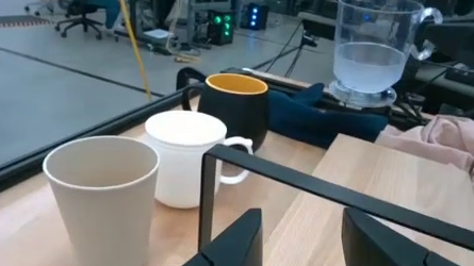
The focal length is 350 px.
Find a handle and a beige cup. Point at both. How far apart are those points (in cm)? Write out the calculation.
Handle: pixel (429, 12), depth ≈ 31.4 cm
Beige cup: pixel (100, 168), depth ≈ 29.8 cm
Gap in the image plane ≈ 32.7 cm
Depth gap = 31.4 - 29.8 = 1.6 cm
Total distance = sqrt(gap in the image plane^2 + depth gap^2) = sqrt(32.7^2 + 1.6^2) = 32.7 cm
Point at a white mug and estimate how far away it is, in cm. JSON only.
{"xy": [185, 131], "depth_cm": 37.7}
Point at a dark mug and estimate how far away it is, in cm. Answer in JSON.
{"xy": [232, 93], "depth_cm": 45.7}
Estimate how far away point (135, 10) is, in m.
4.311
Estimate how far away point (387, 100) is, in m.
0.331
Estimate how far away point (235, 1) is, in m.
5.171
